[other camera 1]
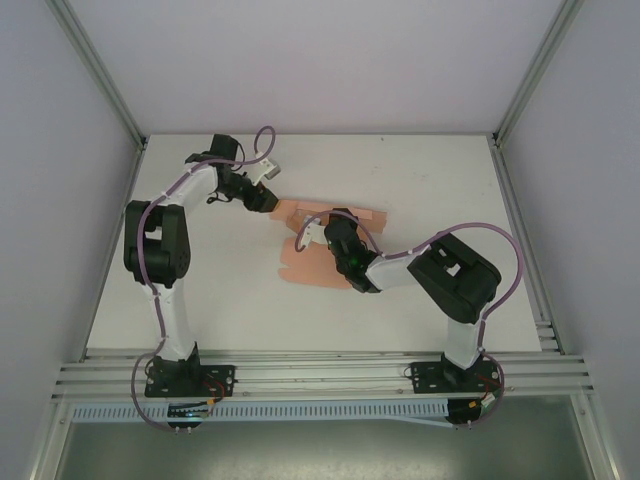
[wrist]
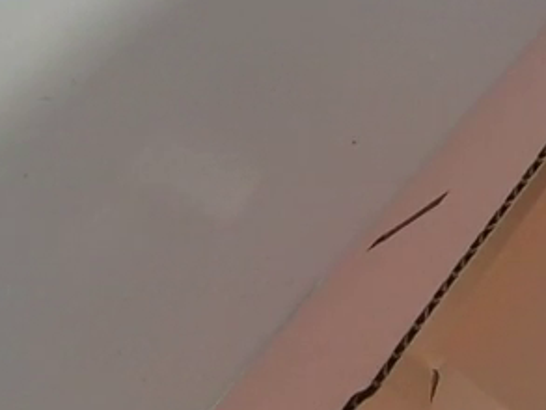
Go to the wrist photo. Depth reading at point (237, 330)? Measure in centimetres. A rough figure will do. 18
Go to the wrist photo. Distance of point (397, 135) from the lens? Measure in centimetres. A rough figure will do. 21
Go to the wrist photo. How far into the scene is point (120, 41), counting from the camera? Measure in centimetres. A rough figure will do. 19
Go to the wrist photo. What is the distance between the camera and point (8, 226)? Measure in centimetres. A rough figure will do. 17
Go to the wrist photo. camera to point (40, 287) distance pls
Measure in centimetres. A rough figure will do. 17
